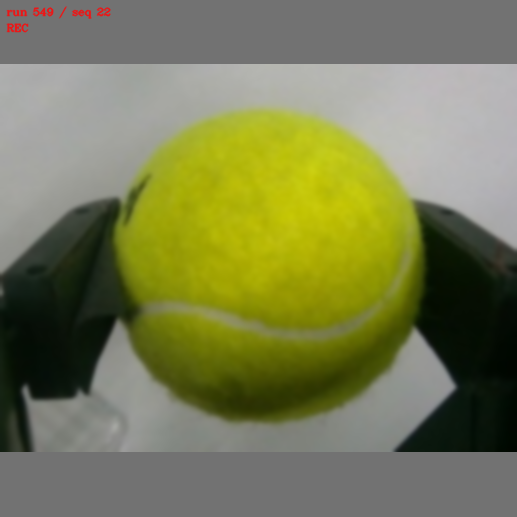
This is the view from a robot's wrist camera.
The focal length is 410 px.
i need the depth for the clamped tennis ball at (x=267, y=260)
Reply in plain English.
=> 6.6cm, roughly.
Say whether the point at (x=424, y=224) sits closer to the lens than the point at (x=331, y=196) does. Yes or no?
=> No
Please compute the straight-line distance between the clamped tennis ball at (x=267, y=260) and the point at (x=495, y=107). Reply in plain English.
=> That's roughly 19.9cm.
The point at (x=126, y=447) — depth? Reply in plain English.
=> Looks like 20.3cm.
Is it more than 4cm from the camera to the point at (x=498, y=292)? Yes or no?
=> Yes
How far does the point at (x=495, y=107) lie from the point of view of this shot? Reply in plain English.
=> It's roughly 20.8cm from the lens.
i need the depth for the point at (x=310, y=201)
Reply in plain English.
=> Roughly 6.9cm from the viewpoint.
